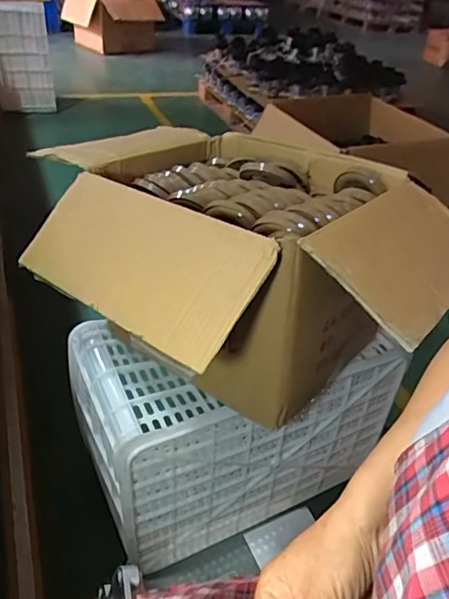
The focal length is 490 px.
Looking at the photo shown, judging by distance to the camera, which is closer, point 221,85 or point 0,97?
point 0,97

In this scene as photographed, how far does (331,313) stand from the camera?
2.297 feet

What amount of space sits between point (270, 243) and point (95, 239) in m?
0.251

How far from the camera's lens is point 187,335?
56.2cm

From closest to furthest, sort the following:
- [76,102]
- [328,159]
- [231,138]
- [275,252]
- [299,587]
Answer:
[299,587], [275,252], [328,159], [231,138], [76,102]

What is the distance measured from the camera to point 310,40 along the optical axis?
2601mm

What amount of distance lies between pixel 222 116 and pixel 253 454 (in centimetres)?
223.0

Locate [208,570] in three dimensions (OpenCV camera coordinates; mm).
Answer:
(-33, 561, 999)

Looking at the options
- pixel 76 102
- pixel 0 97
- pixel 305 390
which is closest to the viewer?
pixel 305 390

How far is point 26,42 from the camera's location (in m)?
2.170

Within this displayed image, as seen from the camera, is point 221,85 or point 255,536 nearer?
point 255,536

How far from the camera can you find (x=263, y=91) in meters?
2.377

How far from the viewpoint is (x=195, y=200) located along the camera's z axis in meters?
0.778

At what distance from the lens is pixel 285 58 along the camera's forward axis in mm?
2432

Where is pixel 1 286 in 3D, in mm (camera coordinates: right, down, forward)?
(-681, -41, 1511)

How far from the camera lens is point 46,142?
7.905 ft

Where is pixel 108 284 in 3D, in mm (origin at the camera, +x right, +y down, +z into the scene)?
(-150, -20, 636)

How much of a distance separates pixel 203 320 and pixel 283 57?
88.75 inches

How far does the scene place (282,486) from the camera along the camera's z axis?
3.401 feet

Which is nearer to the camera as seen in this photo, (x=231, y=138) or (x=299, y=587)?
(x=299, y=587)

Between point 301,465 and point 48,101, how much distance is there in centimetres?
215.9

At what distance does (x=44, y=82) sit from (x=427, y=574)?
263.0 cm

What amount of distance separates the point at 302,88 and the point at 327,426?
1897 millimetres
